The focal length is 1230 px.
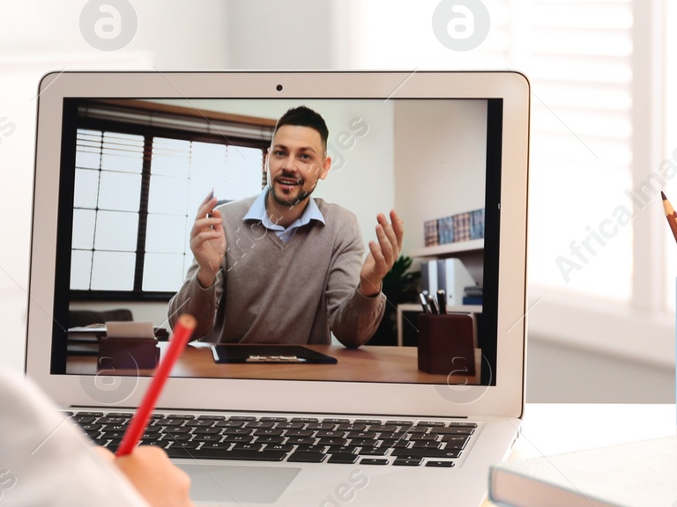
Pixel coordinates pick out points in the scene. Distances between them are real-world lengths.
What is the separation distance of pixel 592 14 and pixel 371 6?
59 centimetres

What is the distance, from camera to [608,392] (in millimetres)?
2267

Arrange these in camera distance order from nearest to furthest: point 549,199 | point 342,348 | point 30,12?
point 342,348
point 549,199
point 30,12

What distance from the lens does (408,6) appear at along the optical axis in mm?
2638

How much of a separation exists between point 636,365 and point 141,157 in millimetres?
1310

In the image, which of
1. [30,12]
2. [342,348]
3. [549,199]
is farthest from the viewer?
[30,12]

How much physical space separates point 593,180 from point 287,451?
4.67 ft

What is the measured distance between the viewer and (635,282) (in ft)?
7.33

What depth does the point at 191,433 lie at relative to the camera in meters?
1.08

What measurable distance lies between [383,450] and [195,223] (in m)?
0.29

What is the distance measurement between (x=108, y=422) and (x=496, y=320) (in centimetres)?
36

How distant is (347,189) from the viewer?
1140 mm

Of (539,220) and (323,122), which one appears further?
(539,220)

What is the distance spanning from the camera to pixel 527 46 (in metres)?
2.43

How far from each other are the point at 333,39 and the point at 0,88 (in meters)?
0.75

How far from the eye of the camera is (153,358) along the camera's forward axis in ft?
3.79

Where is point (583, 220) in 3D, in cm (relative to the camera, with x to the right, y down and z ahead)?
(46, -6, 235)

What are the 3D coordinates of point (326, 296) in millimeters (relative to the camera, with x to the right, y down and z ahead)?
(-11, 39, 1130)

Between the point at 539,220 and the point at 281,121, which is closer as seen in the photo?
the point at 281,121

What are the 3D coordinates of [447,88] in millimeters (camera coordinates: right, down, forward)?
(103, -156, 1162)

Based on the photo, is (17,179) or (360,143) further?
(17,179)

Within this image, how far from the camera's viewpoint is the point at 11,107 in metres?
2.50

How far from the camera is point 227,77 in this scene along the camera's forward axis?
1.19 m
